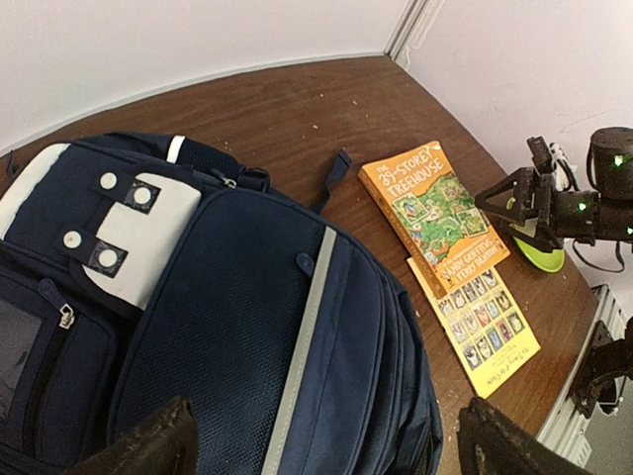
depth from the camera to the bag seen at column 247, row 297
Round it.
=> 22 centimetres.
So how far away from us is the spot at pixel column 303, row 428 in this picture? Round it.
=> 19 centimetres.
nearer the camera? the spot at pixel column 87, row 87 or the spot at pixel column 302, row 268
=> The spot at pixel column 302, row 268.
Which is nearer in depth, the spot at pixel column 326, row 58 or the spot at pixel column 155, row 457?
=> The spot at pixel column 155, row 457.
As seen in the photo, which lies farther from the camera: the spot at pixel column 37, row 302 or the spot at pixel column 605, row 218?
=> The spot at pixel column 605, row 218.
